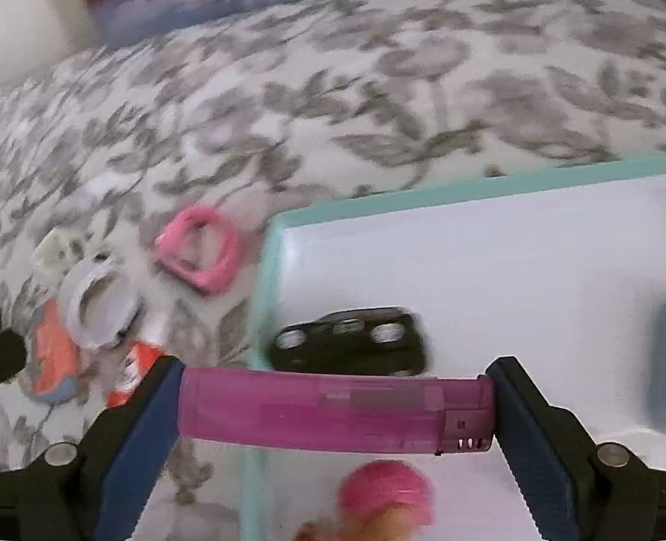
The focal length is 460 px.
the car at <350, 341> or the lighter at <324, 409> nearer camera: lighter
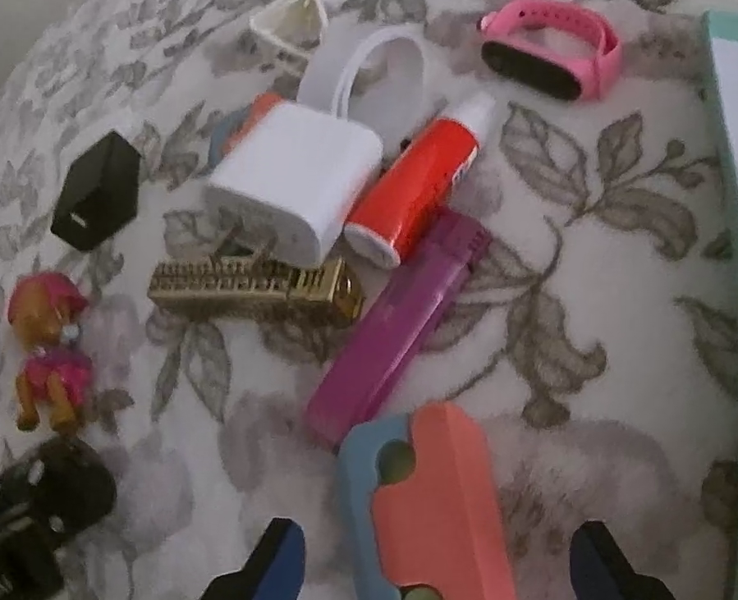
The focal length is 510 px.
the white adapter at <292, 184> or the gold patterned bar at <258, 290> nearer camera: white adapter
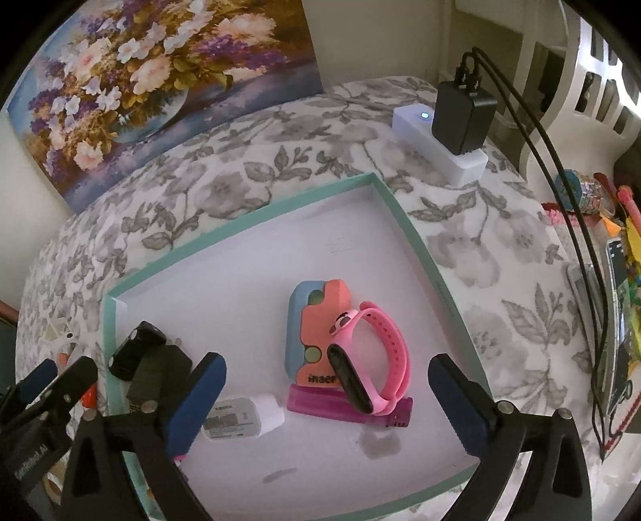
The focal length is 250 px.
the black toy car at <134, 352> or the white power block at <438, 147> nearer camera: black toy car
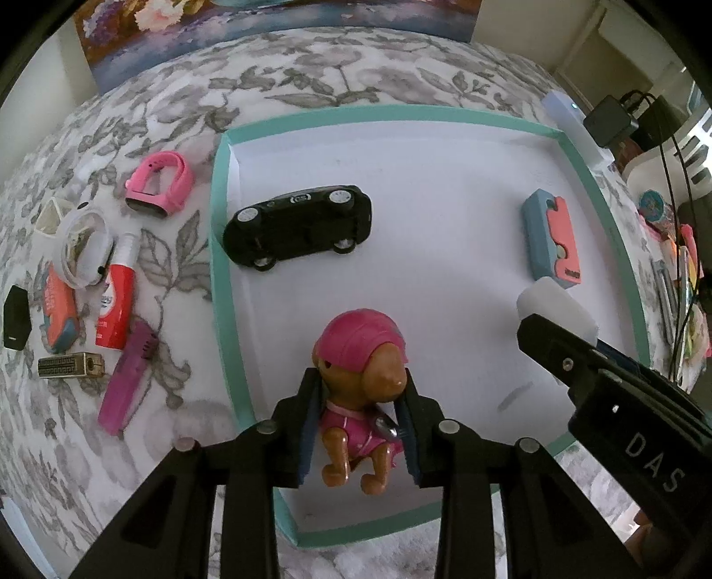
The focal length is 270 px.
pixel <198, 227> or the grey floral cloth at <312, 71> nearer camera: pixel <198, 227>
